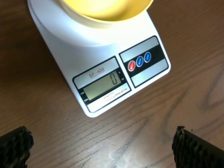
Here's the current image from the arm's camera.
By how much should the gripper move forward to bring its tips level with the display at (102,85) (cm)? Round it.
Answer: Approximately 11 centimetres.
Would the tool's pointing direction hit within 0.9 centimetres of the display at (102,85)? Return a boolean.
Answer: false
